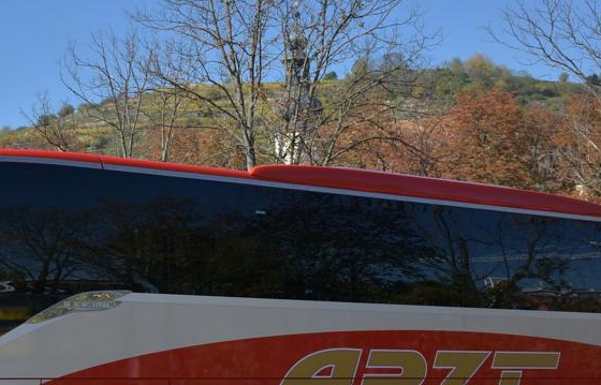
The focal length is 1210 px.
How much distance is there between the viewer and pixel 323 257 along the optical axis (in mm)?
13008

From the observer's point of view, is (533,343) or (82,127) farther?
(82,127)

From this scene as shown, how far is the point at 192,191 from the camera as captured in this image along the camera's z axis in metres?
12.1

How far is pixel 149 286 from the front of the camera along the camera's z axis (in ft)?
37.7

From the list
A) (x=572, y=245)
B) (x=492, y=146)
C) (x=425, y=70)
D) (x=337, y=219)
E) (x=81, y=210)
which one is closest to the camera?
(x=81, y=210)

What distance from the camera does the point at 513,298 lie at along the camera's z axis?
15.0 m

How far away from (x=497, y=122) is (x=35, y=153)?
60.5m

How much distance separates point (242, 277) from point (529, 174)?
51.8 meters

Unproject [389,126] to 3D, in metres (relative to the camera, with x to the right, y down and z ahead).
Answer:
(2.40, -1.81, 33.44)

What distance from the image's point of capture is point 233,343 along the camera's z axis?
39.7 feet

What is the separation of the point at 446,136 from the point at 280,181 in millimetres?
48239

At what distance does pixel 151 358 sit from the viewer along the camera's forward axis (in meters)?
11.4

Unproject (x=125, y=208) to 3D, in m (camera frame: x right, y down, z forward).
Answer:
(-1.67, 0.15, 11.46)

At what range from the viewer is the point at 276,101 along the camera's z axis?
2734 cm

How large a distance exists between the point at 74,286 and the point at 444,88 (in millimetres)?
47366

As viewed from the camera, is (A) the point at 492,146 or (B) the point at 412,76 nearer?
(B) the point at 412,76

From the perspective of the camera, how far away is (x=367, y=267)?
530 inches

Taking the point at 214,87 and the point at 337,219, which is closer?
the point at 337,219

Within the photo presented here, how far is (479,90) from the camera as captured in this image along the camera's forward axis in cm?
7457

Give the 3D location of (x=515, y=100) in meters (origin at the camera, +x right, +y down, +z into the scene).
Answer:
(13.64, -5.85, 78.52)

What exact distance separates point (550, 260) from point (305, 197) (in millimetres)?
3958

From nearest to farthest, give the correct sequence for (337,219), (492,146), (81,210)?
(81,210)
(337,219)
(492,146)

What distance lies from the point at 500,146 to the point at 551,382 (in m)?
54.2
